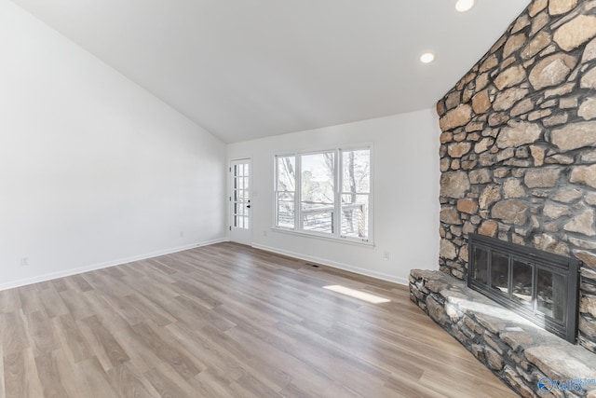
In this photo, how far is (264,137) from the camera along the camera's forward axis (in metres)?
5.81

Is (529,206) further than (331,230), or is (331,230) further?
(331,230)

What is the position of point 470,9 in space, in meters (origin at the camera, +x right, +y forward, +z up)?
(1.53, 2.33, 1.67)

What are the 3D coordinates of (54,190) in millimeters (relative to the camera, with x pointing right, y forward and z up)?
(-3861, 4176, 133)

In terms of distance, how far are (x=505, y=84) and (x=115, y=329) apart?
4543 mm

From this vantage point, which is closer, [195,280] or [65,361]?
[65,361]

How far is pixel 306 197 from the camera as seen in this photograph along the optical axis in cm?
519

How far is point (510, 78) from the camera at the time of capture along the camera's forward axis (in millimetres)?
2467

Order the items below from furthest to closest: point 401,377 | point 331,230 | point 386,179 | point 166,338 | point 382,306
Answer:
point 331,230
point 386,179
point 382,306
point 166,338
point 401,377

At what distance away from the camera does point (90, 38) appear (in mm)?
4098

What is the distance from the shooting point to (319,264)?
190 inches

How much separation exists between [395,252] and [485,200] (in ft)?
4.84

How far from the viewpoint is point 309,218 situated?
5168 millimetres

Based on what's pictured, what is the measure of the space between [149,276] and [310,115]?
3718 mm

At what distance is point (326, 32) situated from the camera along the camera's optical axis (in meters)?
2.85

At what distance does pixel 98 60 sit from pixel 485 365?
21.9 feet

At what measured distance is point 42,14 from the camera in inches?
151

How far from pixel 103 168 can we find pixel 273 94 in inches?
130

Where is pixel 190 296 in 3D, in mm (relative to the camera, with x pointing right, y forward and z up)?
(-1409, 3449, -1281)

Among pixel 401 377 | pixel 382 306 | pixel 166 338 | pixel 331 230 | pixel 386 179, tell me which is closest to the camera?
pixel 401 377

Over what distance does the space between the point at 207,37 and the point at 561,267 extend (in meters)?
4.33

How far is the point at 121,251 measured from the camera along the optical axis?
4906 mm

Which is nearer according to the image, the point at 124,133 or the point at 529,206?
the point at 529,206
